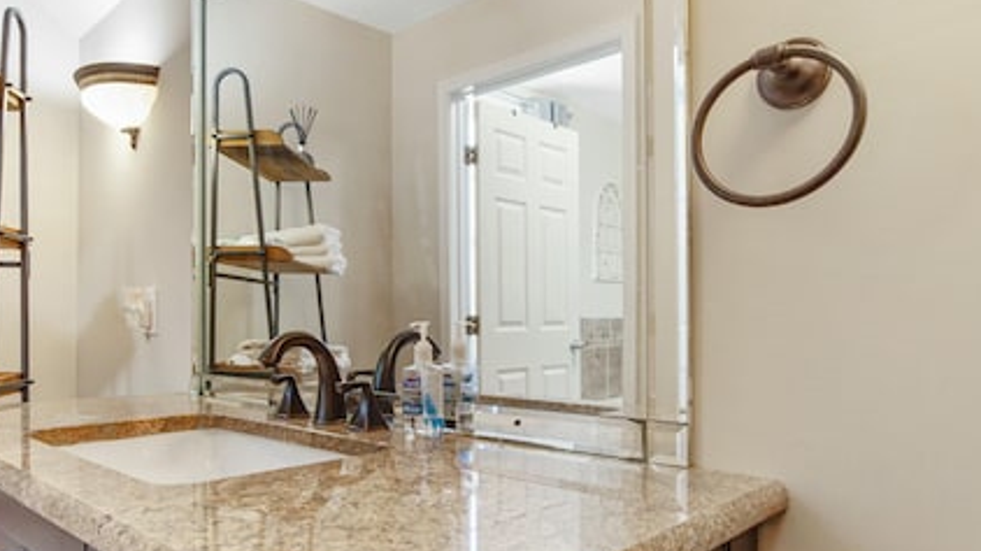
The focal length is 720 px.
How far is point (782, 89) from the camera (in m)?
0.772
